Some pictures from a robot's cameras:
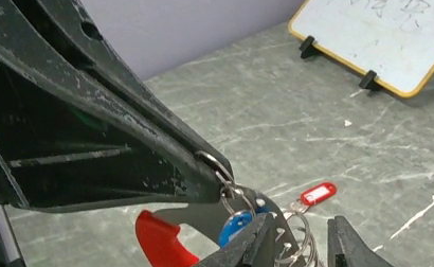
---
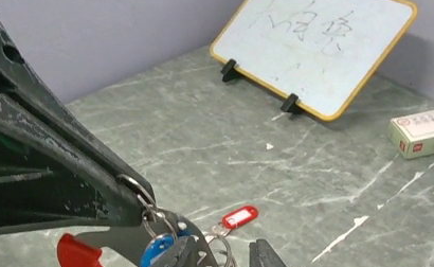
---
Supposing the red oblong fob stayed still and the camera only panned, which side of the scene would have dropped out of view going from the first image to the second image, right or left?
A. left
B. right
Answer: A
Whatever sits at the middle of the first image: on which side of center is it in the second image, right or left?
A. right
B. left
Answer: B
